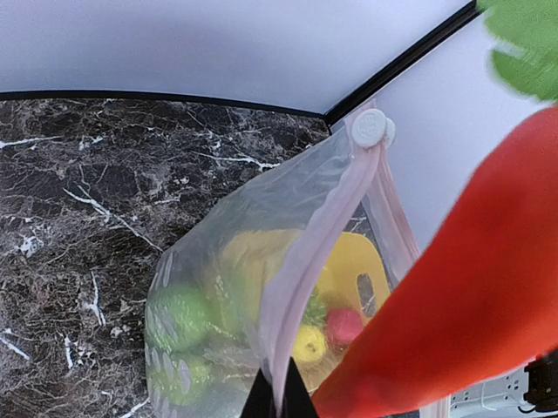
In this image, pixel (x=67, y=378) is behind pixel (x=308, y=402) by roughly 197 mm.
The depth at pixel (x=95, y=121) is 409 mm.
Pixel (x=425, y=235) lies at roughly 680 mm from the camera.
As far as I can tell, pixel (x=425, y=89) is 640 mm from the camera.
distance from pixel (x=53, y=271) to pixel (x=95, y=121) is roughly 244 mm
Pixel (x=446, y=21) appears at a camera distance of 534 mm.
Pixel (x=53, y=271) lies at roughly 303 mm from the camera.
